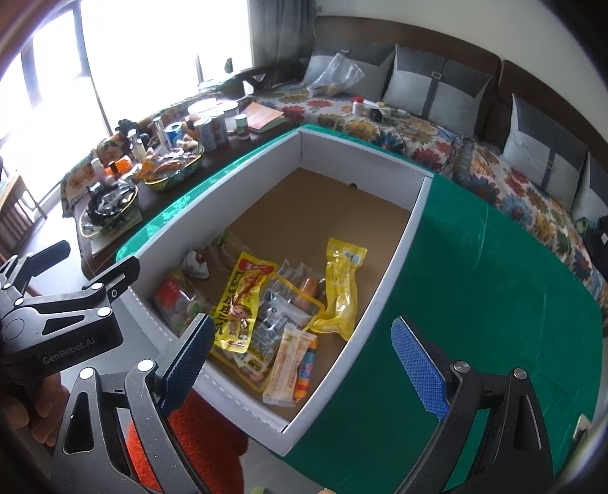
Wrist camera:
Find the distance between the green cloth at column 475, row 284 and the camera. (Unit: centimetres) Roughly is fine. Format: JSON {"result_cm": 35}
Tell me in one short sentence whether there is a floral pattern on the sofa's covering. Yes, the sofa's covering has a floral pattern.
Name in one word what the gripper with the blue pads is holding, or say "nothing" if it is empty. Nothing
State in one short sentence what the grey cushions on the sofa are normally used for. They are normally used for leaning on comfortably while sitting.
